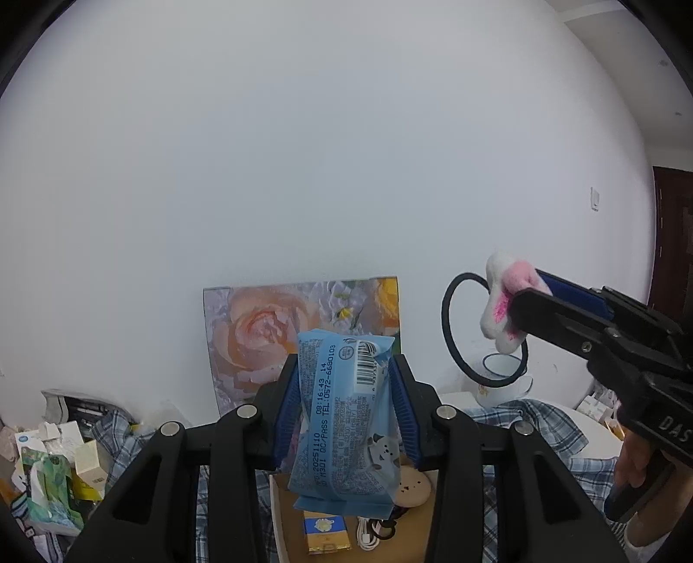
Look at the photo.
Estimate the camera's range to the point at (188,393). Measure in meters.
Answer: The point at (188,393) sits about 0.398 m away.
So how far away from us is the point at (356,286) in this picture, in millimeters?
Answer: Depth: 396 mm.
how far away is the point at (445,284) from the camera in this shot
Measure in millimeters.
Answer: Maybe 500 mm.
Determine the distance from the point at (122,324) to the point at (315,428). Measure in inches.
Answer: Best guess: 17.7 in.
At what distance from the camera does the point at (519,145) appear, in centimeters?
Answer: It's about 48.7 cm away.
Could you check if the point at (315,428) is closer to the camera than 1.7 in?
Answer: Nope.
